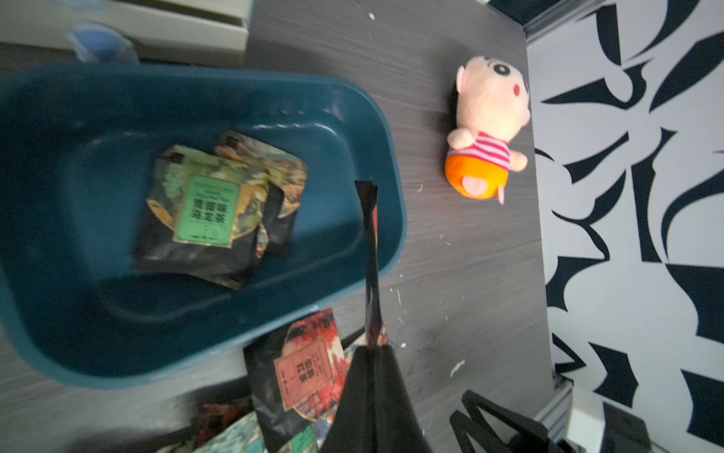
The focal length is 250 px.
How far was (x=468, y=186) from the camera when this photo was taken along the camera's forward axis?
0.33 metres

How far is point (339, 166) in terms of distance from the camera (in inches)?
10.83

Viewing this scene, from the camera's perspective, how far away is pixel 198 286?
202 mm

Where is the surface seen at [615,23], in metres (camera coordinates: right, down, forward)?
(0.457, -0.338, 0.463)

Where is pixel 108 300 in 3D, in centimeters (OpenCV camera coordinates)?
(-17.8, 5.2, 17.4)

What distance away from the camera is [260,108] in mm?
216

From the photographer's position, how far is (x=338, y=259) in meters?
0.26

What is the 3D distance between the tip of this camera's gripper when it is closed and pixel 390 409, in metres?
0.03

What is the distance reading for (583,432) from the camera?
0.619 ft

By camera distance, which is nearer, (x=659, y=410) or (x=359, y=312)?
(x=359, y=312)

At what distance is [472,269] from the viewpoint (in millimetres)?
399

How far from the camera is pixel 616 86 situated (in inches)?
18.45

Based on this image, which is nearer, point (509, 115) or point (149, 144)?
point (149, 144)

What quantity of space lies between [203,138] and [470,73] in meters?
0.31

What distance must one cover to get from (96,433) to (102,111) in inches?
7.99

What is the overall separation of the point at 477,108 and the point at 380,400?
33.8cm

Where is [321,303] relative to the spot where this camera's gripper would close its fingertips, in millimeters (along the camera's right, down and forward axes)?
(-34, 10, 99)

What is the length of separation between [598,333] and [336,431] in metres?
0.68

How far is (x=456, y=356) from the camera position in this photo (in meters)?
0.37

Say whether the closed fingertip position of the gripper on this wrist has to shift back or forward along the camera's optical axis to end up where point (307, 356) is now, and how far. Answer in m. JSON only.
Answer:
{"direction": "forward", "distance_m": 0.139}

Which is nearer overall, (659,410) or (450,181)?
(450,181)

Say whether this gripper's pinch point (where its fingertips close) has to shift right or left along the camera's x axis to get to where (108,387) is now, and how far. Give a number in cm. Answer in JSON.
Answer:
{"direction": "left", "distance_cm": 13.3}

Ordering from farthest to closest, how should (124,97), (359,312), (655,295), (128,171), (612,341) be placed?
(612,341)
(655,295)
(359,312)
(128,171)
(124,97)

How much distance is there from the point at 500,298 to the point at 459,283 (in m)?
0.11

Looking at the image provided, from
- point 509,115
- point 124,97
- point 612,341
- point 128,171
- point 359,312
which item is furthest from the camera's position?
point 612,341

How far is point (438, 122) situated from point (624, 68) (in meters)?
0.39

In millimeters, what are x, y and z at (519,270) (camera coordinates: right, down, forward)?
(287, 88, 475)
